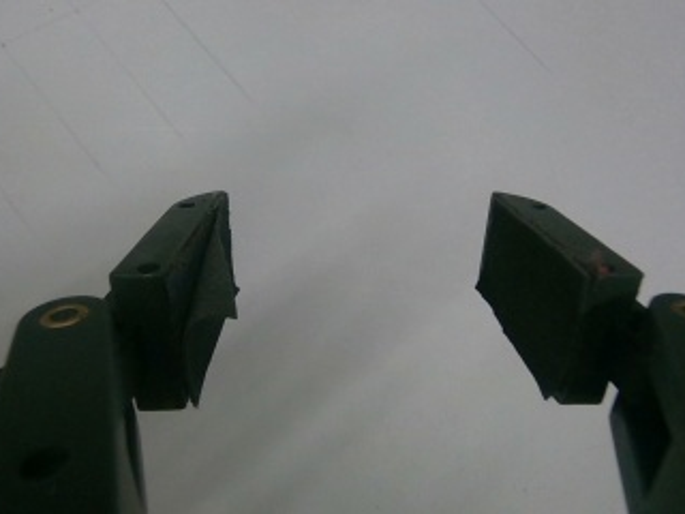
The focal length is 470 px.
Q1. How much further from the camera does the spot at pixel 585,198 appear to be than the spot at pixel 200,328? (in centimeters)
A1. Estimated 10.9 cm.

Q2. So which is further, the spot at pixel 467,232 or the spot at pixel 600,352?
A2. The spot at pixel 467,232 is the more distant one.

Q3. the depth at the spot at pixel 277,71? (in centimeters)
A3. The camera is 18.9 cm from the spot at pixel 277,71.

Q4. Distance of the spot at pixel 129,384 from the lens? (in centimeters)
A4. It's 7.0 cm away.

